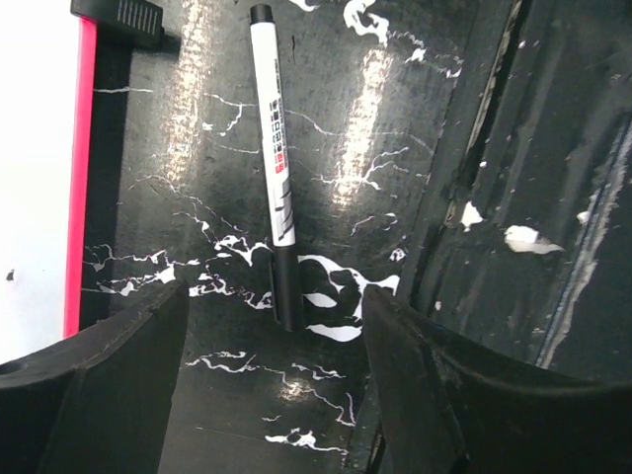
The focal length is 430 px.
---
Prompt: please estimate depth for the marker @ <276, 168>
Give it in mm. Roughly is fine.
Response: The marker @ <276, 168> appears at a camera distance of 183 millimeters.

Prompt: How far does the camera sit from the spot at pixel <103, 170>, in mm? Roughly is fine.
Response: Along the camera's viewing axis, the spot at pixel <103, 170> is 183 millimeters out.

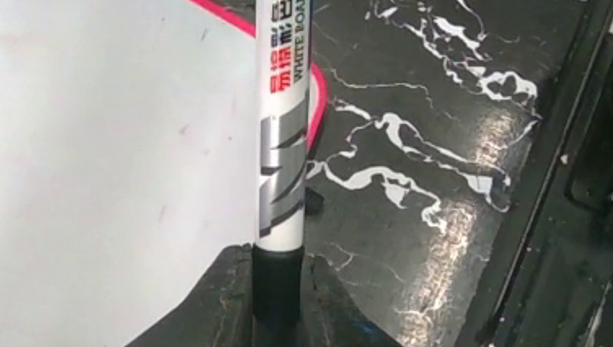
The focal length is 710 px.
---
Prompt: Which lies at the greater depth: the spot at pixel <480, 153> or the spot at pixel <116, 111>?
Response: Measured from the camera, the farther of the spot at pixel <480, 153> and the spot at pixel <116, 111> is the spot at pixel <480, 153>.

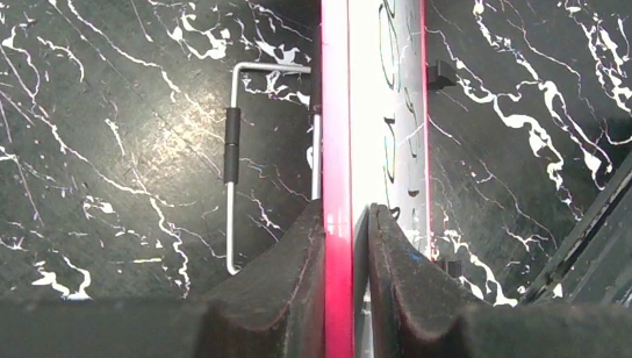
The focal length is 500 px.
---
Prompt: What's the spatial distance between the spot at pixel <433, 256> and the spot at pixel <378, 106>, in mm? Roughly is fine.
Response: A straight line from the spot at pixel <433, 256> to the spot at pixel <378, 106> would be 282 millimeters long.

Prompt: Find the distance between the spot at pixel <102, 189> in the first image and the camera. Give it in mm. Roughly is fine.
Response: The distance between the lens and the spot at pixel <102, 189> in the first image is 185 millimeters.

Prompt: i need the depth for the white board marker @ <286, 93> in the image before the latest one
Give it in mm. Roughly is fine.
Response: The range from the camera to the white board marker @ <286, 93> in the image before the latest one is 134 millimeters.

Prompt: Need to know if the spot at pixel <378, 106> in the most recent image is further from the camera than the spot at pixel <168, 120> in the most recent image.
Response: no

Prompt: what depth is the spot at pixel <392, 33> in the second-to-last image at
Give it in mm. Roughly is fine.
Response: Measured from the camera, the spot at pixel <392, 33> in the second-to-last image is 530 millimeters away.

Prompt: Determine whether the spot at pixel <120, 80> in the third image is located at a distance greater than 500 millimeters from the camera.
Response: no

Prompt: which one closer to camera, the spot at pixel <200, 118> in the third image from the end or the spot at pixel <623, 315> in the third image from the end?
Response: Between the spot at pixel <200, 118> in the third image from the end and the spot at pixel <623, 315> in the third image from the end, the lens is nearest to the spot at pixel <200, 118> in the third image from the end.

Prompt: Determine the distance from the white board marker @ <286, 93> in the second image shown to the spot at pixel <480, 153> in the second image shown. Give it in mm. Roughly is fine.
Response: The actual distance between the white board marker @ <286, 93> in the second image shown and the spot at pixel <480, 153> in the second image shown is close to 405 millimeters.

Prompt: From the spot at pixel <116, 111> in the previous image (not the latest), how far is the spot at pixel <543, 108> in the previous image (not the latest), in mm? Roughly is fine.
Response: Taking depth into account, the spot at pixel <116, 111> in the previous image (not the latest) and the spot at pixel <543, 108> in the previous image (not the latest) are 310 millimeters apart.

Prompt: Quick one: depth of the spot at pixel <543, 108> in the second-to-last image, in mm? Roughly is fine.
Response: The z-distance from the camera to the spot at pixel <543, 108> in the second-to-last image is 526 millimeters.

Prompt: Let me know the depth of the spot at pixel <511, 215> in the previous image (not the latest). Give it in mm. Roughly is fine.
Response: From the lens, the spot at pixel <511, 215> in the previous image (not the latest) is about 512 millimeters away.

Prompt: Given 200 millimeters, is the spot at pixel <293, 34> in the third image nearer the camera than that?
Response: no

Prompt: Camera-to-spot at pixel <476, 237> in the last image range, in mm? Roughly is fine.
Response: The z-distance from the camera to the spot at pixel <476, 237> in the last image is 408 millimeters.

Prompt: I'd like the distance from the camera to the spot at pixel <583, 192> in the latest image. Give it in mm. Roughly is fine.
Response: Relative to the camera, the spot at pixel <583, 192> in the latest image sits at a depth of 433 millimeters.

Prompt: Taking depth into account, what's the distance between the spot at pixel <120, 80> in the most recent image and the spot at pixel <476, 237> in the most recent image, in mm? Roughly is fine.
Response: The direct distance between the spot at pixel <120, 80> in the most recent image and the spot at pixel <476, 237> in the most recent image works out to 297 millimeters.

